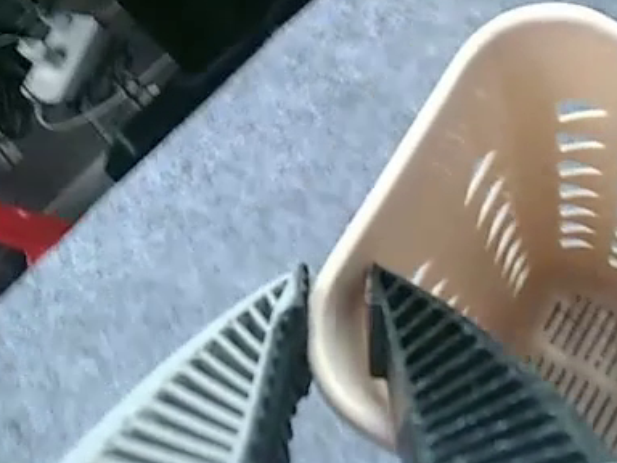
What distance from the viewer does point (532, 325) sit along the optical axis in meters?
0.227

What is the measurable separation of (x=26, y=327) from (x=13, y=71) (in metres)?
1.033

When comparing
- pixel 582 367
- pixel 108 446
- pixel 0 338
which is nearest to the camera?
pixel 108 446

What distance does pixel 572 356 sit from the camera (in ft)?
0.733

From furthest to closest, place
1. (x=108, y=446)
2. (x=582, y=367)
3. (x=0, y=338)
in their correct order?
(x=0, y=338)
(x=582, y=367)
(x=108, y=446)

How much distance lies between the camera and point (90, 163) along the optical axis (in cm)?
113.0

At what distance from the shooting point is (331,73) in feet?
0.905

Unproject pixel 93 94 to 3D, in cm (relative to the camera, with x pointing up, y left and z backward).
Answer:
(21.5, 33.2, -116.4)

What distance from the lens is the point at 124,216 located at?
0.287 m

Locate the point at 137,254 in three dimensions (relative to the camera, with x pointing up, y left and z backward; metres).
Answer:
(-0.008, 0.063, -0.282)

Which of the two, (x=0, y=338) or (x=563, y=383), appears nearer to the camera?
(x=563, y=383)

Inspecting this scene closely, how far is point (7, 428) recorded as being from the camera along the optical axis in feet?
0.922

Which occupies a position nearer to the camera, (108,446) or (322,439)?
(108,446)

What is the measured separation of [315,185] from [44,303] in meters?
0.111

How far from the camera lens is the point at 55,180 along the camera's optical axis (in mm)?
1140

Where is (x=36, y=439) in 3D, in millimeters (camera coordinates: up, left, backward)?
(-73, 96, -277)

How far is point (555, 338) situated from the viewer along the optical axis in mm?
225

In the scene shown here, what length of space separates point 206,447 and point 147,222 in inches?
7.87

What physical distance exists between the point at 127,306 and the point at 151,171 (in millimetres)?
52

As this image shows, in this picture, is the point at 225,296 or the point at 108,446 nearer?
the point at 108,446

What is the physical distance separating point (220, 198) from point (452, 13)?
0.112 metres

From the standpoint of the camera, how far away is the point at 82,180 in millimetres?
1126

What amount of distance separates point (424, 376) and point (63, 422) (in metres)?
0.211
